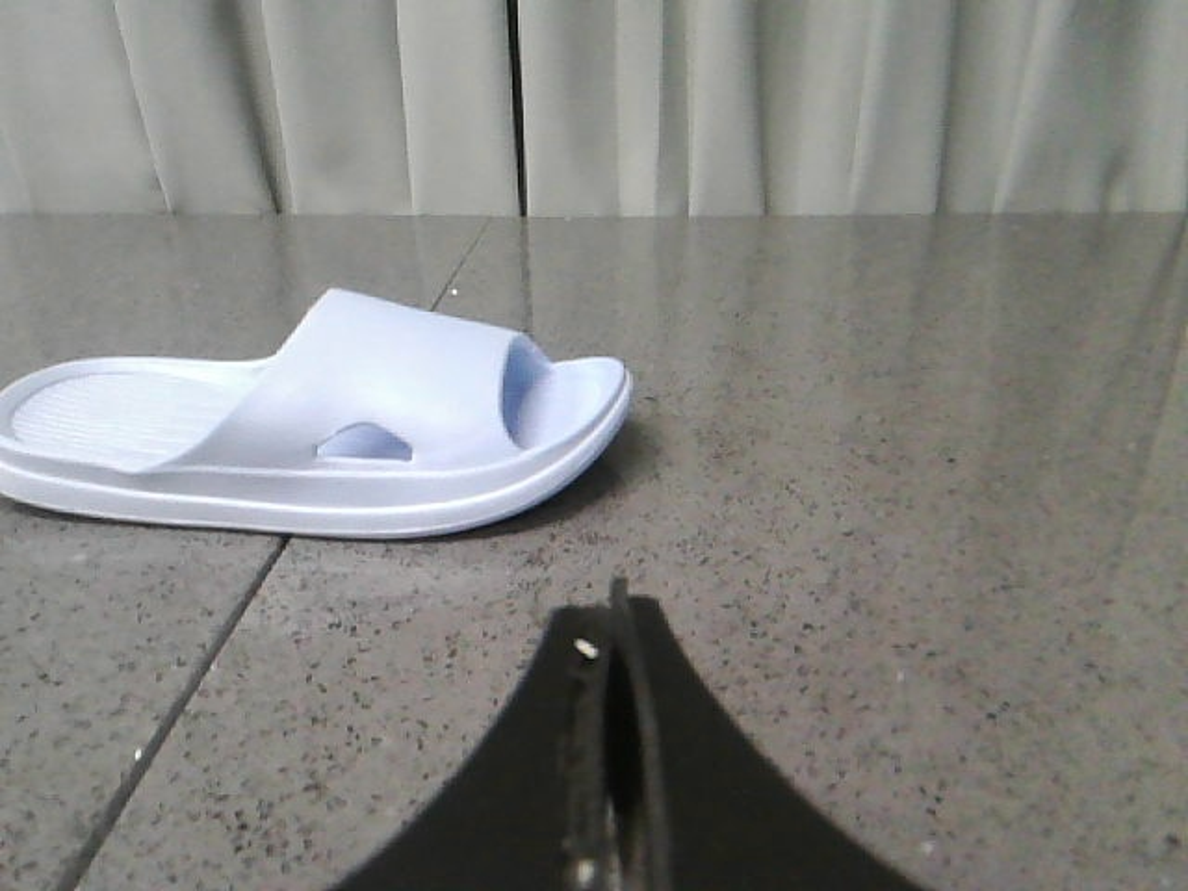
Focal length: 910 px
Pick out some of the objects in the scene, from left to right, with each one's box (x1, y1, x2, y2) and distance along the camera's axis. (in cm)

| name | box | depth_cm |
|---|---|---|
| white slipper | [0, 290, 631, 538] | 30.0 |
| white curtain | [0, 0, 1188, 215] | 71.0 |

